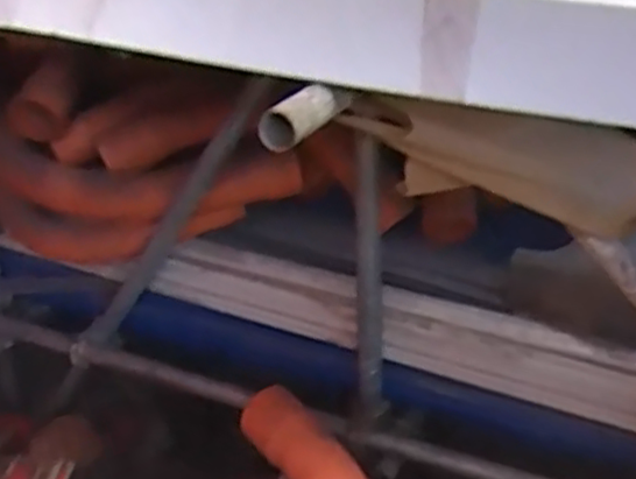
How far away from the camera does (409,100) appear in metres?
0.948

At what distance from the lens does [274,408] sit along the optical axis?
1443 mm

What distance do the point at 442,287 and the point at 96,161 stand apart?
0.778m

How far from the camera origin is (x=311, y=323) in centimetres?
157.8

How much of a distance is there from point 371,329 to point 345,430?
231mm

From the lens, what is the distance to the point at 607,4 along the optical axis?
30.79 inches

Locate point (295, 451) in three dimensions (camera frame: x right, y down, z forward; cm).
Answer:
(-4.0, 37.1, 138.1)

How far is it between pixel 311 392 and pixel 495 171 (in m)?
0.741

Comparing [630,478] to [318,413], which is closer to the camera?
[630,478]

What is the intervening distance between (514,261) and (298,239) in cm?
48.8

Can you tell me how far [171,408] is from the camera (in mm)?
1824

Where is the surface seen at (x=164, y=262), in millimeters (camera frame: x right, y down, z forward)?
(-328, 50, 1688)

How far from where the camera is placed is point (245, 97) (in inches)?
50.53

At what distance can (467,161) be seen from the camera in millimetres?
1040

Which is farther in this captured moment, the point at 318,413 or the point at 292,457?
the point at 318,413

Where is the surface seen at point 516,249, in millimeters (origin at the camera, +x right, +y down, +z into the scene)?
(368, 19, 1457)

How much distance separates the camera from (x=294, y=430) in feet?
4.620

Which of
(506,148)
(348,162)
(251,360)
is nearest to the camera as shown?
(506,148)

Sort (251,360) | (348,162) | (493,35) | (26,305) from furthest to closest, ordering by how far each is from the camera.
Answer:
(26,305) → (251,360) → (348,162) → (493,35)

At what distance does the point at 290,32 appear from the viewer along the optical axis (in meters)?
1.210

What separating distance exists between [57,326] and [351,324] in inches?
31.57

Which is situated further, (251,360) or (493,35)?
(251,360)

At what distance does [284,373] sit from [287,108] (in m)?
0.885
